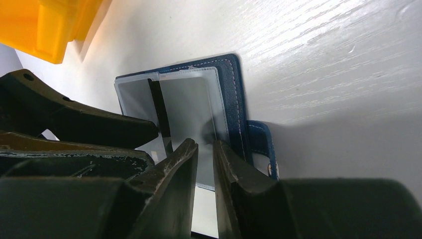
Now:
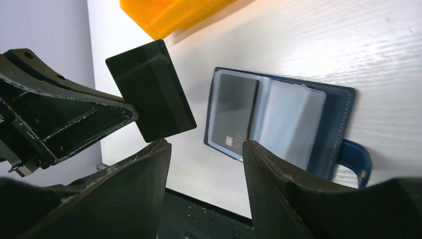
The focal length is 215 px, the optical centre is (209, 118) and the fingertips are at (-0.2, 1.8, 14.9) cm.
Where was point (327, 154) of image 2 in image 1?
[237, 143]
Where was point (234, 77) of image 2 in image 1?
[130, 84]
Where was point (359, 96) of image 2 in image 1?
[241, 61]
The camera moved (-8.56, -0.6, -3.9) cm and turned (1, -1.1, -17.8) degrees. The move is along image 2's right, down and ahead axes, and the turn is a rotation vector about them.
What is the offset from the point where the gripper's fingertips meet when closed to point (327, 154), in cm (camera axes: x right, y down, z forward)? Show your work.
Same point in image 1: (237, 143)
Lens distortion: small
Corrected for the turn = (237, 143) rotated by (-1, 1.1, 17.8) degrees = (232, 155)
Disparity in x = 232 - 327 = -95 px
Pixels from centre = 232 - 209 = 23 px
Depth = (focal length * move right - pixels from centre * move ahead) / disparity = (215 * (-8.56) - 23 * (-3.9)) / (-95) = (-1840.4 - (-89.7)) / (-95) = -1750.7 / (-95) = 18.4 cm
Right of the camera = (x - centre x) * depth / focal length = (327 - 209) * 18.4 / 215 = 10.1 cm
Down from the camera = (y - centre y) * depth / focal length = (154 - 118) * 18.4 / 215 = 3.1 cm
From the fingertips = (right, down, depth) - fingertips = (10.1, 3.1, 18.4) - (-0.2, 1.8, 14.9) = (10.3, 1.3, 3.5) cm
Between the fingers? no
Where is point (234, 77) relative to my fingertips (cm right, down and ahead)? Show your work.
Same point in image 1: (130, 84)
Lens distortion: small
Corrected for the turn = (130, 84) rotated by (-1, 1.1, 17.8) degrees = (148, 66)
Disparity in x = 148 - 234 = -86 px
Pixels from centre = 148 - 209 = -61 px
Depth = (focal length * move right - pixels from centre * move ahead) / disparity = (215 * (-8.56) - (-61) * (-3.9)) / (-86) = (-1840.4 - 237.9) / (-86) = -2078.3 / (-86) = 24.2 cm
Right of the camera = (x - centre x) * depth / focal length = (234 - 209) * 24.2 / 215 = 2.8 cm
Down from the camera = (y - centre y) * depth / focal length = (77 - 118) * 24.2 / 215 = -4.6 cm
From the fingertips = (right, down, depth) - fingertips = (2.8, -4.6, 24.2) - (-0.2, 1.8, 14.9) = (3.0, -6.4, 9.3) cm
Between the fingers? no
